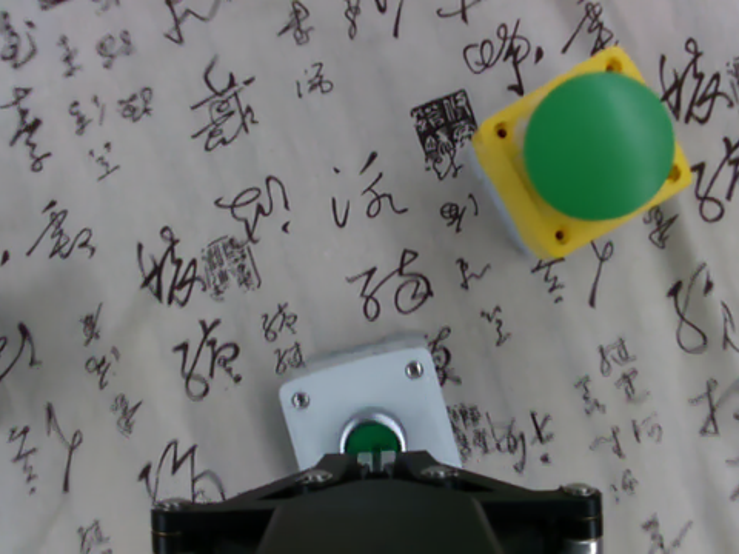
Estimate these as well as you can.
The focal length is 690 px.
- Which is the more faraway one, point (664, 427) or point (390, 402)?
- point (664, 427)
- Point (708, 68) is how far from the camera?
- about 35.8 cm
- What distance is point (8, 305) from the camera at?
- about 37.6 cm
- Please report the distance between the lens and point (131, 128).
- about 37.1 cm
